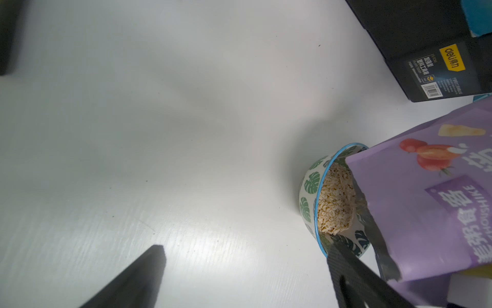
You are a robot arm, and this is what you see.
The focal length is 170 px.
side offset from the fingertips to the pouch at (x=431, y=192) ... Right by 13 centimeters.
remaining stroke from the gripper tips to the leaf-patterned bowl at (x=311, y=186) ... 7 centimeters.
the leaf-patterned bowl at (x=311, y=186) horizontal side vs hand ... Right.
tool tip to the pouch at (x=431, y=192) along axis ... 4 centimeters.
